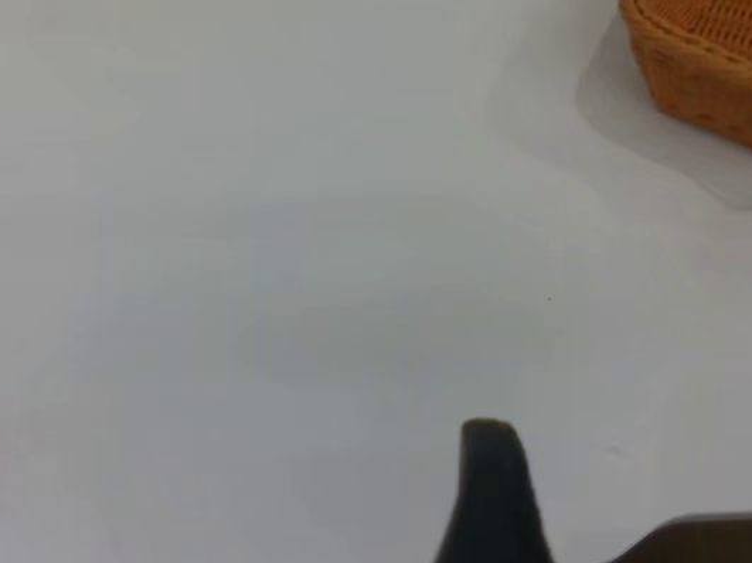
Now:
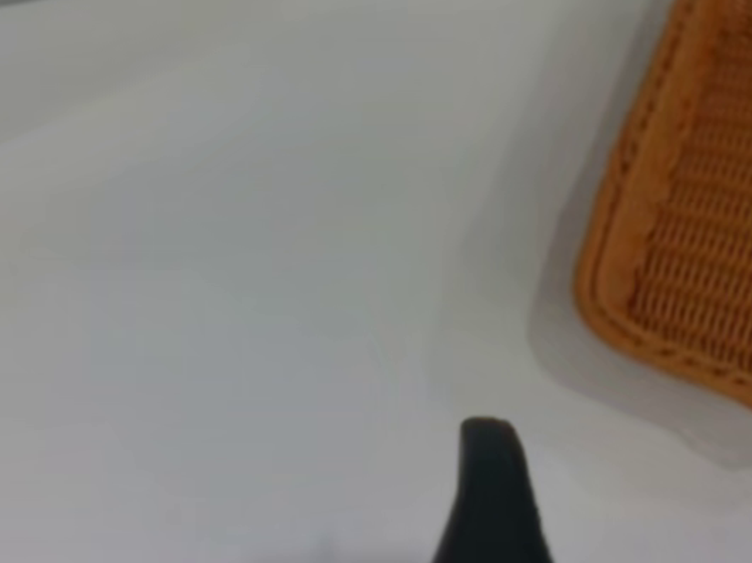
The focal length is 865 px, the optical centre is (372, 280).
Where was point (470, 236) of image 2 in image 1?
[535, 19]
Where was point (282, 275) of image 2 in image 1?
[368, 28]
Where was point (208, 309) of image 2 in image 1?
[302, 45]
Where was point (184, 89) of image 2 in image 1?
out of view
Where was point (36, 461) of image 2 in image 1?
[141, 132]
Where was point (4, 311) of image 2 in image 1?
[134, 26]
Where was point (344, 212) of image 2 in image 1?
out of view
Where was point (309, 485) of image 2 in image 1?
[366, 179]
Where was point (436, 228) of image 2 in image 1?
[506, 10]
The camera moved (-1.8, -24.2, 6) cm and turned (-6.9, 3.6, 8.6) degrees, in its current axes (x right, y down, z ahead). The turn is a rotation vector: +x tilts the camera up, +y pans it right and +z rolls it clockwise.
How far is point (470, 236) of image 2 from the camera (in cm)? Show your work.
Same point in image 1: (535, 19)
Lens distortion: small
With the camera's turn undone = (535, 19) rotated by (6.9, -3.6, -8.6) degrees = (435, -115)
Disparity in y = -115 - 236 = -351 px
Pixels from centre = -115 - 280 = -395 px
Depth = (focal length * move down - pixels from centre * move ahead) / disparity = (865 * (-24.2) - (-395) * 6) / (-351) = (-20933 - (-2370)) / (-351) = -18563 / (-351) = 52.9 cm
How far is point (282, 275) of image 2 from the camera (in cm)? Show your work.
Same point in image 1: (368, 28)
Lens distortion: small
With the camera's turn undone = (368, 28) rotated by (6.9, -3.6, -8.6) degrees = (265, -83)
Disparity in y = -83 - 275 = -358 px
Pixels from centre = -83 - 280 = -363 px
Depth = (focal length * move down - pixels from centre * move ahead) / disparity = (865 * (-24.2) - (-363) * 6) / (-358) = (-20933 - (-2178)) / (-358) = -18755 / (-358) = 52.4 cm
